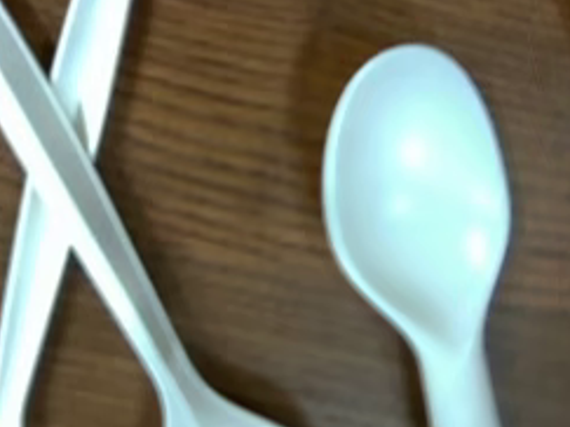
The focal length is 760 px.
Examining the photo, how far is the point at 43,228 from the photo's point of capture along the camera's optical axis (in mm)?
141

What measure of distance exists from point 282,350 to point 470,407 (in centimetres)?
4.0

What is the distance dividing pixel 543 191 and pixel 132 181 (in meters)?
0.079

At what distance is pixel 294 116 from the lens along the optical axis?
14.5 cm

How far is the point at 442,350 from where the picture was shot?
157mm

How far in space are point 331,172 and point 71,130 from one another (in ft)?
0.158

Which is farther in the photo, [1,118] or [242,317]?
[242,317]

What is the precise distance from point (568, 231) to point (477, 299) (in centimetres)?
2.3

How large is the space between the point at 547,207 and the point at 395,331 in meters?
0.038

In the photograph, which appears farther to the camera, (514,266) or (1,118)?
(514,266)

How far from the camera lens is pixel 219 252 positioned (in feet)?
0.488

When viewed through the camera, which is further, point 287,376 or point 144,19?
point 287,376

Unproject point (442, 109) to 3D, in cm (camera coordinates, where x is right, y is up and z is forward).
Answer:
(2.7, 1.9, 14.3)

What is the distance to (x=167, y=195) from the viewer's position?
14.4 centimetres

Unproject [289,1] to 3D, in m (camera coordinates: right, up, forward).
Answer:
(0.000, 0.038, 0.139)

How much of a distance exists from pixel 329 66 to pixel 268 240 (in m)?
0.035

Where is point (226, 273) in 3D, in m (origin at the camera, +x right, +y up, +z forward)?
(-0.012, -0.012, 0.150)

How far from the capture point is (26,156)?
0.134 metres

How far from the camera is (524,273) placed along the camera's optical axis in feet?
0.527

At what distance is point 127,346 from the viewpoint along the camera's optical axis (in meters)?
0.150

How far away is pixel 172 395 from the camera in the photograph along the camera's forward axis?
0.147m
